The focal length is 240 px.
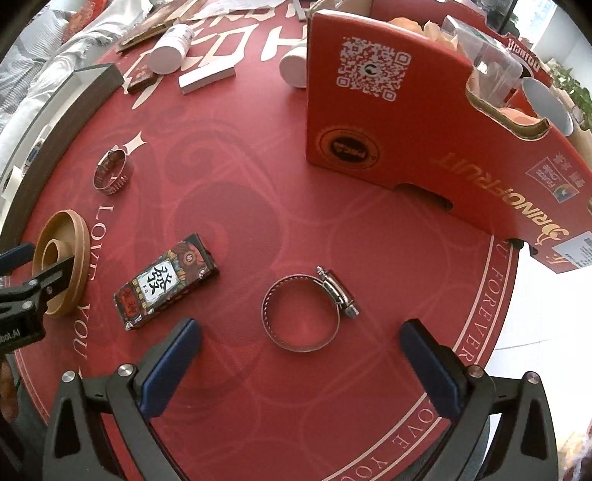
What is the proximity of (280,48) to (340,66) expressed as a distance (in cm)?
17.8

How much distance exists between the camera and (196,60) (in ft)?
0.60

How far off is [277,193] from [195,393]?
12.4 cm

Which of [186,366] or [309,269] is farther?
[309,269]

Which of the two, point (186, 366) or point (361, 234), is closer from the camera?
point (186, 366)

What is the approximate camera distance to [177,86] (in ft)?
0.56

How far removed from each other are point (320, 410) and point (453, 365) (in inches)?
2.84

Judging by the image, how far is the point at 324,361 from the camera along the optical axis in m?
0.11

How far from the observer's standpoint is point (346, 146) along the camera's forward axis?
0.11 metres

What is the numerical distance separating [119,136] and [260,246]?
176 mm

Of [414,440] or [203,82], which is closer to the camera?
[414,440]

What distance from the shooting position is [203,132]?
15.0cm

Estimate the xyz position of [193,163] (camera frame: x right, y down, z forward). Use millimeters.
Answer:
(-68, -51, 142)

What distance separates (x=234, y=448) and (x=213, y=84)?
0.884 feet

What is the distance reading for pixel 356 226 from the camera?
0.420ft

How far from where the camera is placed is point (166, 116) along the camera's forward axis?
15.8 centimetres

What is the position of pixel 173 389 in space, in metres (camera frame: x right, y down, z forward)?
(-0.051, 0.060, 0.073)

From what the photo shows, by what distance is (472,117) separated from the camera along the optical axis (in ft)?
0.20

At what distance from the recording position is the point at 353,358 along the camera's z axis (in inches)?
4.26

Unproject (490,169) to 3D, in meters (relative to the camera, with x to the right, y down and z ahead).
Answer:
(0.091, -0.035, 0.081)

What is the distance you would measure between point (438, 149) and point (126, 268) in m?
0.18
